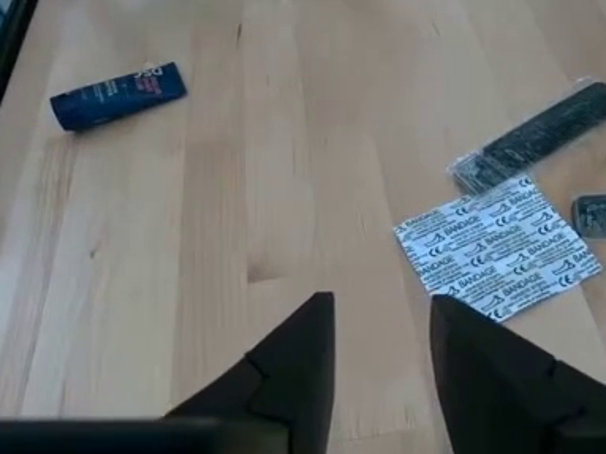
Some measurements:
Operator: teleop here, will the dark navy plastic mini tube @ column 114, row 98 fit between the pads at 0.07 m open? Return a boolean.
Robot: true
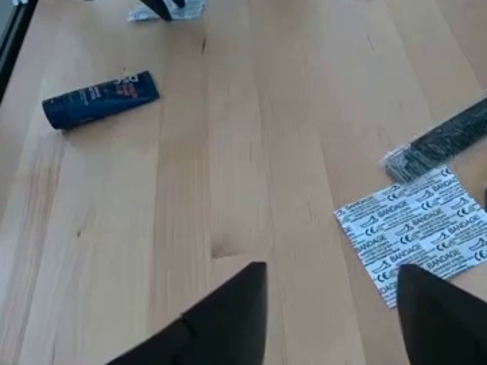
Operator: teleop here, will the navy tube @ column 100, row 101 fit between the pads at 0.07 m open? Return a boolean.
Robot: true
